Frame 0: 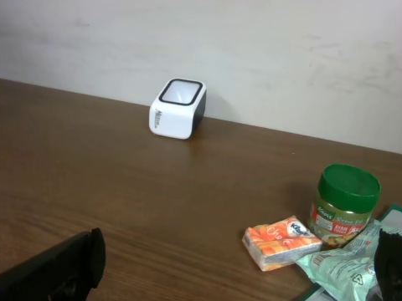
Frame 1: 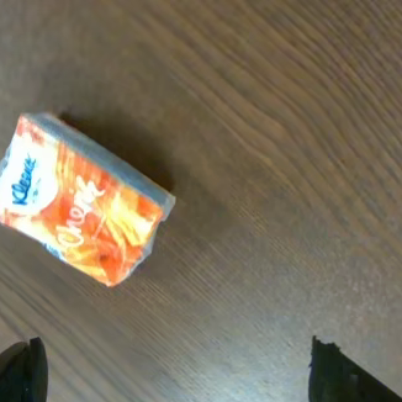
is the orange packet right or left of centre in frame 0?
Right

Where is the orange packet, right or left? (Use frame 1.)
Left

